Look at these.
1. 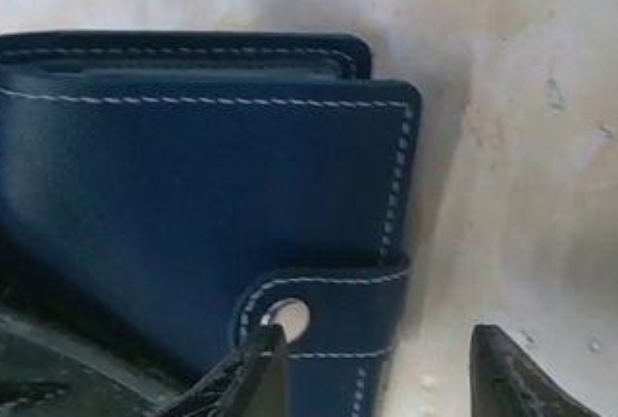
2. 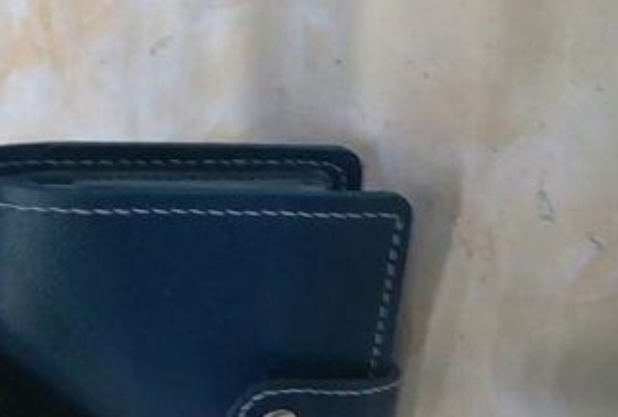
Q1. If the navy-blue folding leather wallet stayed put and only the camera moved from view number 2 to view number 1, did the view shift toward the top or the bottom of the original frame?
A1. the bottom

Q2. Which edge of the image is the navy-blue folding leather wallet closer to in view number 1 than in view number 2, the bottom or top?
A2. top

